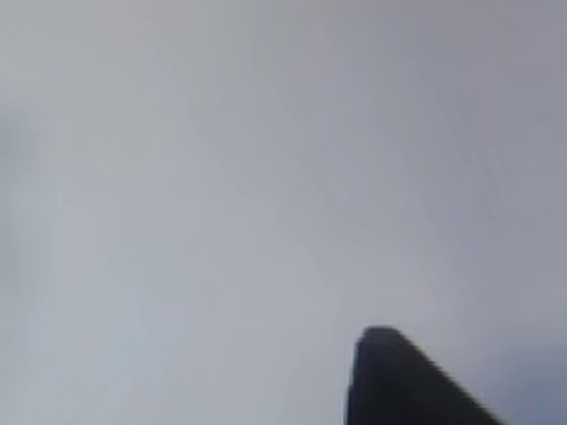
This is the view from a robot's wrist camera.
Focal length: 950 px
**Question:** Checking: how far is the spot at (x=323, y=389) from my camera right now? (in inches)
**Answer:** around 13.7 inches

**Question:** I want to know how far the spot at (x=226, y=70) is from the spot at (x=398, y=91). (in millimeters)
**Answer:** around 62 millimeters

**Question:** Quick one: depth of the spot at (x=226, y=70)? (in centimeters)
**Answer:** around 33.7 centimeters

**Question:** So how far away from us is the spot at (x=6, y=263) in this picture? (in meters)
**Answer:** around 0.328 meters

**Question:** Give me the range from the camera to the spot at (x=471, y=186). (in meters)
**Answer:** around 0.352 meters

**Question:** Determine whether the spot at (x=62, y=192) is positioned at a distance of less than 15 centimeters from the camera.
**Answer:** no

